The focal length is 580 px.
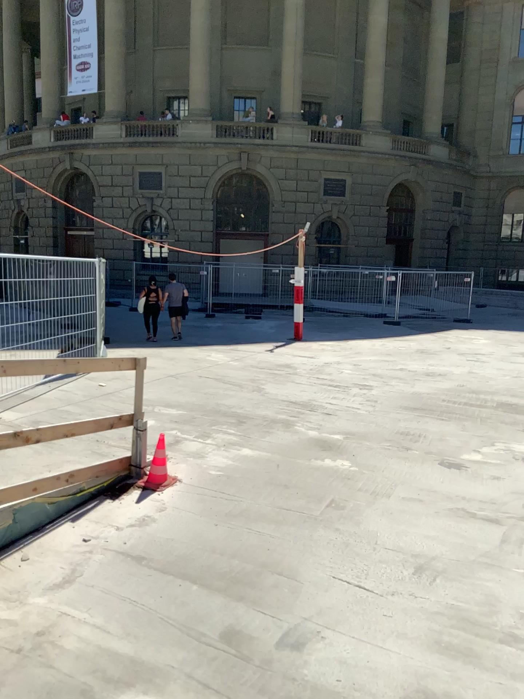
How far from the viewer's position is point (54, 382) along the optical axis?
4449 millimetres

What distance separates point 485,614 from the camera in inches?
140

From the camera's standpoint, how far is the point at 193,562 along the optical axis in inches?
160

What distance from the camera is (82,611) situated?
3.57 metres

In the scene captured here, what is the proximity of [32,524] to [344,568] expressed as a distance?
2391mm

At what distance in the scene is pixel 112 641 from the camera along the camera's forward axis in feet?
10.7

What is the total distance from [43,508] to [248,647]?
216cm

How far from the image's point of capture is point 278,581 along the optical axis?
386cm

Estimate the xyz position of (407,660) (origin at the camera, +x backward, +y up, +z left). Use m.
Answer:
(-3.15, -1.70, -0.78)

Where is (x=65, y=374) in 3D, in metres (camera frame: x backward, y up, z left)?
(-4.54, -0.21, 1.55)

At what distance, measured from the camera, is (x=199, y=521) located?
4637 millimetres

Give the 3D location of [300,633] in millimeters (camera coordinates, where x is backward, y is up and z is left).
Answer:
(-3350, -1653, -214)

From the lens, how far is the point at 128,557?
165 inches

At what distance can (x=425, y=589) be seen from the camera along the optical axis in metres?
3.79
